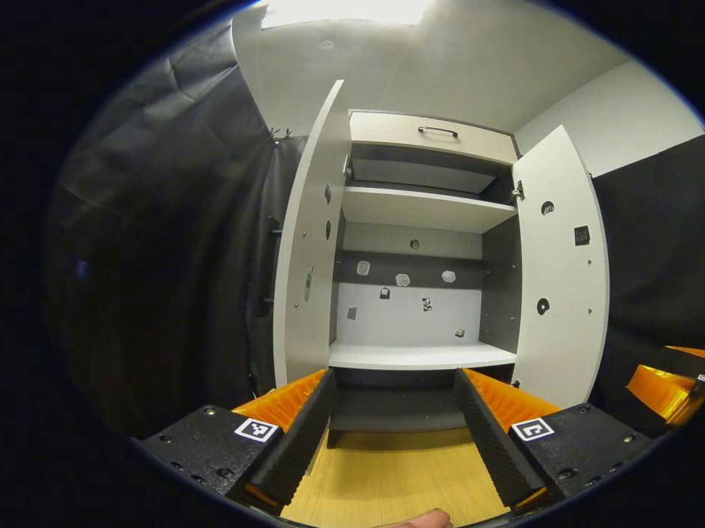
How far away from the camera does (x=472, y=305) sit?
2.403 feet

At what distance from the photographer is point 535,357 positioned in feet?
1.18

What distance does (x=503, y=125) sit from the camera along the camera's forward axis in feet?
4.65

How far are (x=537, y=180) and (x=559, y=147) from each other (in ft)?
0.38

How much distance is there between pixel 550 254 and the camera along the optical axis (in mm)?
355

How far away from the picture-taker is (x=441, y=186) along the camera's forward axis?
0.74 metres

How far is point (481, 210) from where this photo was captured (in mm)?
541

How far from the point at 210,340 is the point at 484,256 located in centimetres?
98.4

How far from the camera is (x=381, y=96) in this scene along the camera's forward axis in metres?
1.40

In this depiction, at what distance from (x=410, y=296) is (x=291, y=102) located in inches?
61.97

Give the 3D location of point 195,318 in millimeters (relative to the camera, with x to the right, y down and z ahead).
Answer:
(-489, 179, 596)

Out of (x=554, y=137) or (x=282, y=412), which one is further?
(x=554, y=137)

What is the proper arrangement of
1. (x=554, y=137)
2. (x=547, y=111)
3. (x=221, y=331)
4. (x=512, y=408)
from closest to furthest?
(x=512, y=408) → (x=554, y=137) → (x=221, y=331) → (x=547, y=111)

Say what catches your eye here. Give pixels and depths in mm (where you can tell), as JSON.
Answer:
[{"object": "white shoe cabinet", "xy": [433, 138], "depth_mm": 520}, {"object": "wooden floor", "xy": [396, 480]}]

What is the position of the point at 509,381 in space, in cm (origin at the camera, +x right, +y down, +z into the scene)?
(38.4, 34.6, 43.6)

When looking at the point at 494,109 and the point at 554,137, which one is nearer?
the point at 554,137

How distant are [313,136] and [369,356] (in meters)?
0.53

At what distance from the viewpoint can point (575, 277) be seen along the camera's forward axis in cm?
27.9
